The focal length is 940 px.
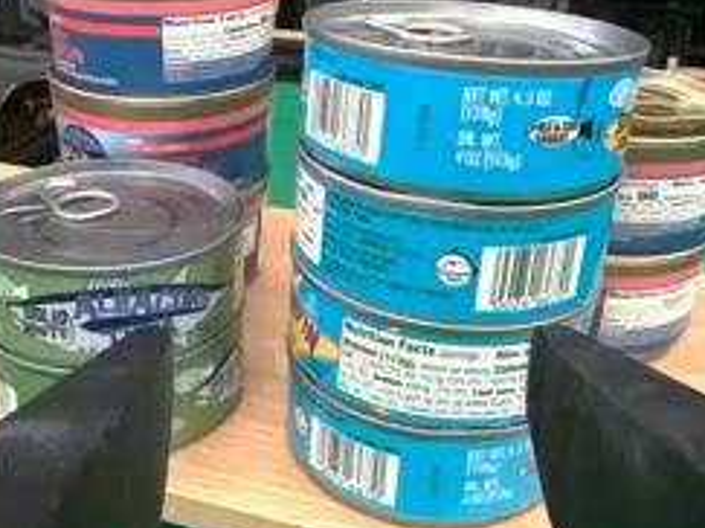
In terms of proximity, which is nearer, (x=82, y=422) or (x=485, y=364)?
(x=82, y=422)

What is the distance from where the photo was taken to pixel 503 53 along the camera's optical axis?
21.1 centimetres

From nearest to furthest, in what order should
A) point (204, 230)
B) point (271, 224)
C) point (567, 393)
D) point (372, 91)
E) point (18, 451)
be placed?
1. point (18, 451)
2. point (567, 393)
3. point (372, 91)
4. point (204, 230)
5. point (271, 224)

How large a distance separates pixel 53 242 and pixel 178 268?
0.037 m

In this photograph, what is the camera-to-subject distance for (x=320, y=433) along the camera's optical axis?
0.259m

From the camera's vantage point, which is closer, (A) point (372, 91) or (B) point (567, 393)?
(B) point (567, 393)

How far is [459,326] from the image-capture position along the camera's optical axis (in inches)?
9.00

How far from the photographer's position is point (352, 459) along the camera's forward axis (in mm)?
254

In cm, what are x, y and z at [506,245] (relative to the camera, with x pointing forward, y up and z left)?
(22.0, 0.4, -3.5)

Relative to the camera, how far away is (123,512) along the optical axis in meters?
0.083

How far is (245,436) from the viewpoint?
287 mm

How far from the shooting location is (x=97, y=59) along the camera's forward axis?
1.008 feet

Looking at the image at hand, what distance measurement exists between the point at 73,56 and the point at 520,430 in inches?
7.46

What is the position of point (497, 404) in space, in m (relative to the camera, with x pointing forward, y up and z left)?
(0.241, -0.035, -0.035)

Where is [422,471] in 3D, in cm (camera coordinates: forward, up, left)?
(24.9, -5.3, -1.7)

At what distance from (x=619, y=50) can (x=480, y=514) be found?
0.411 ft

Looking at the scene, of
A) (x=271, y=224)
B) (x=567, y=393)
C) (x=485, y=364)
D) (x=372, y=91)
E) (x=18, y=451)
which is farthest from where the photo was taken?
(x=271, y=224)

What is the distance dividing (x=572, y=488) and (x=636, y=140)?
22.8 cm

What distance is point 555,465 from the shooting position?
0.314ft

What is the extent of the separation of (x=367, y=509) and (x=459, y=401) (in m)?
0.045

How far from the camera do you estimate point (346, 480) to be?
258mm

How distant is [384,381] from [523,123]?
74mm

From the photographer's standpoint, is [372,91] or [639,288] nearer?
[372,91]
